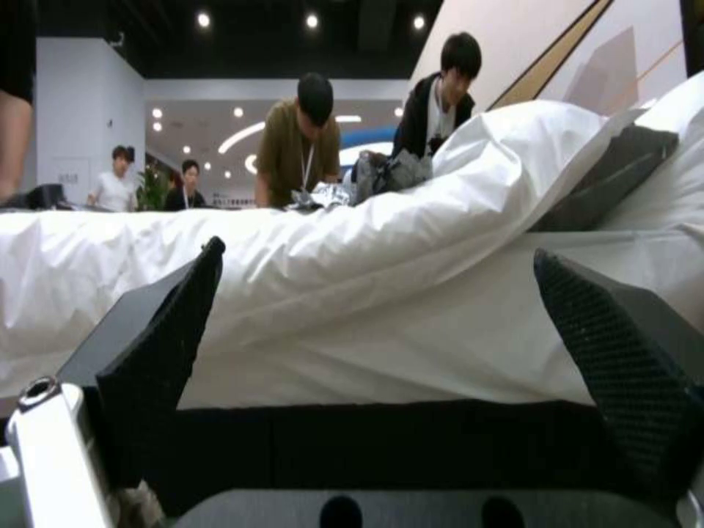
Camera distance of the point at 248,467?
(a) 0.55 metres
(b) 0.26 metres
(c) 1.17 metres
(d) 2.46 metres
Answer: (a)
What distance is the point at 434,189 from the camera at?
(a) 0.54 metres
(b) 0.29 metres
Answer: (a)
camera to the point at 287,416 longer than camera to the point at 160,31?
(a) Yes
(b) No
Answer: (b)
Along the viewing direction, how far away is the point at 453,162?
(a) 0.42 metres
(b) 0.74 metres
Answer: (b)
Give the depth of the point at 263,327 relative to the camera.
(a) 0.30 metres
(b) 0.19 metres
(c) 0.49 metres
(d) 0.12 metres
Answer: (c)
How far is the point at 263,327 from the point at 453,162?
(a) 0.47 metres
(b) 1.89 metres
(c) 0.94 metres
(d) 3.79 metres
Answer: (a)
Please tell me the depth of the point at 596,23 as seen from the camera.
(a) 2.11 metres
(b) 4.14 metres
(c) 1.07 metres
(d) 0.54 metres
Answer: (c)
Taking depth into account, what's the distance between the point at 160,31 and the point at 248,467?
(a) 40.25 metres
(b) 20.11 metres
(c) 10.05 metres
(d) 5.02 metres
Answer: (d)
